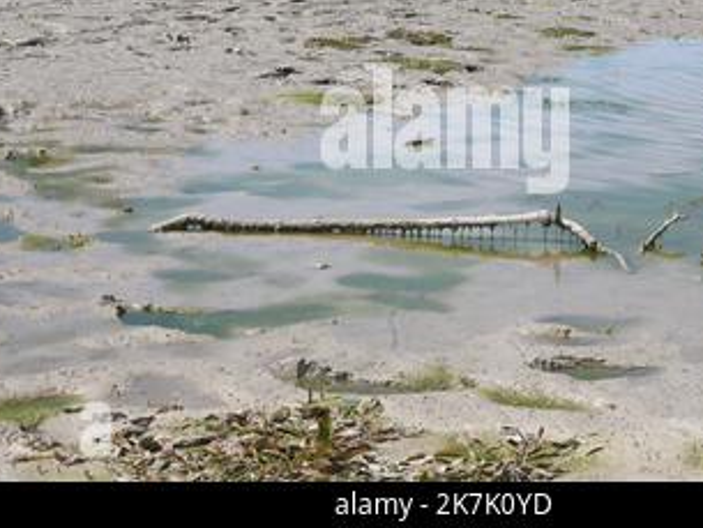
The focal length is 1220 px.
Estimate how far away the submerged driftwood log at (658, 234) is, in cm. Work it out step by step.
Edge pixels: (678, 212), (642, 254)
Physical size ≈ 29.0 cm
Apparent size = √((678 - 642)² + (254 - 212)²) = 55 px
Depth = focal length × physical size / apparent size = 1220 × 29.0 / 55 = 643.3 cm
